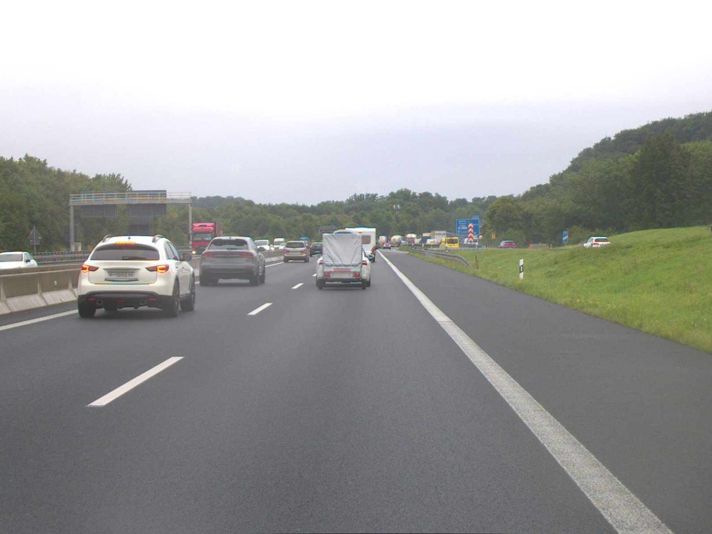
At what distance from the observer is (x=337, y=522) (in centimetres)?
822

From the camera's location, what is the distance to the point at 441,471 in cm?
999

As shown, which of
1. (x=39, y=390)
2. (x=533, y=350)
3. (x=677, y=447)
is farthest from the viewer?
(x=533, y=350)

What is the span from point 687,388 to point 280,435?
553 centimetres

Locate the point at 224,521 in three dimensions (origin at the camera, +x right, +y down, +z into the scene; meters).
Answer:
(-0.71, 1.37, 8.26)

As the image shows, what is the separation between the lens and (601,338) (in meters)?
23.8

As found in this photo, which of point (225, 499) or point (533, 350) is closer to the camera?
point (225, 499)

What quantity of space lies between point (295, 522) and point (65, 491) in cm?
178

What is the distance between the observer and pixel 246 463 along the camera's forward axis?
10430 mm

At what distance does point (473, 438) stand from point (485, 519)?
10.2 feet

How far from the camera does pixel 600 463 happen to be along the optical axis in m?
10.4

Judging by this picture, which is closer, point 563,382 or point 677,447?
point 677,447

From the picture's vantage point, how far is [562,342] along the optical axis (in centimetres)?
2268

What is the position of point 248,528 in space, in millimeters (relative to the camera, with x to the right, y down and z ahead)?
(-569, 1380, 8105)

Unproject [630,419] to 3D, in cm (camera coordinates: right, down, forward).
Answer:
(235, 130, 1303)

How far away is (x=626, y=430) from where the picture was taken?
40.2 feet

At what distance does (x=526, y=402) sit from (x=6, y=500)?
6.45m

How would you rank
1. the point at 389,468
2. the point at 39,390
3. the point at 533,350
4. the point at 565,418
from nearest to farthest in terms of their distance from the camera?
the point at 389,468
the point at 565,418
the point at 39,390
the point at 533,350

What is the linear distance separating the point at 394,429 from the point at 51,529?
4514 millimetres

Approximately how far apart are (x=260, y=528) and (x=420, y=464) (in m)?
2.40

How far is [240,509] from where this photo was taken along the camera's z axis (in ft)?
28.4

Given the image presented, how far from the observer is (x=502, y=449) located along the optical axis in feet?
36.5

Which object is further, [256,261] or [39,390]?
[256,261]
